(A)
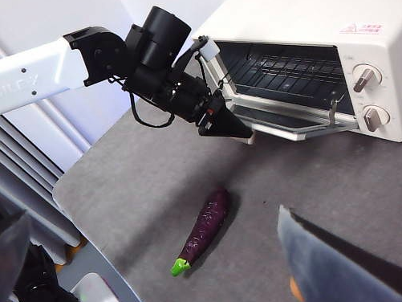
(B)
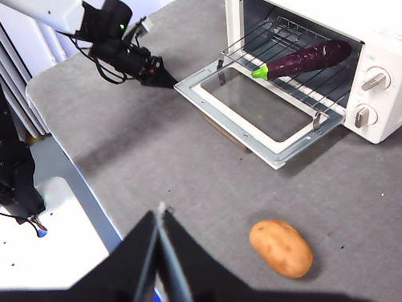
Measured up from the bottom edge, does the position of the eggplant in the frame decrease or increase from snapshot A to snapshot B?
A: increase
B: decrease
A
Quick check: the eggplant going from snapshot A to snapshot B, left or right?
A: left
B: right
B
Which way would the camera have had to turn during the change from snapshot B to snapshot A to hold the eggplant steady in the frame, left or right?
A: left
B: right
A
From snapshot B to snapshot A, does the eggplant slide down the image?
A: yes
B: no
A
